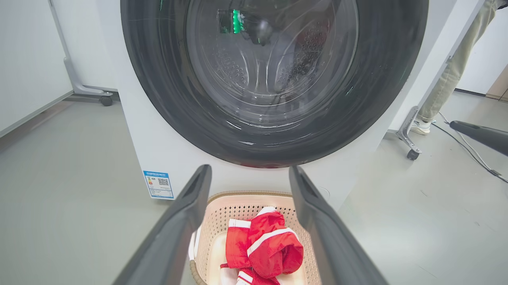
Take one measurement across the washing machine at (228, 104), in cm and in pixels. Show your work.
Actual size ≈ 51.5 cm
Endpoints: (122, 104), (390, 104)
Apparent size = 390 - 122 = 268 px
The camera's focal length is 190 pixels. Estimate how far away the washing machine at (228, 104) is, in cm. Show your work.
Distance = focal length * actual size / apparent size = 190 * 51.5 / 268 = 36.5 cm
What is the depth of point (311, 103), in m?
0.40
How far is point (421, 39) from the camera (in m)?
0.28
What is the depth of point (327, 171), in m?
0.49
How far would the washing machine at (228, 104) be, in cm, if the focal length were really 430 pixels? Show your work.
Distance = focal length * actual size / apparent size = 430 * 51.5 / 268 = 82.6 cm
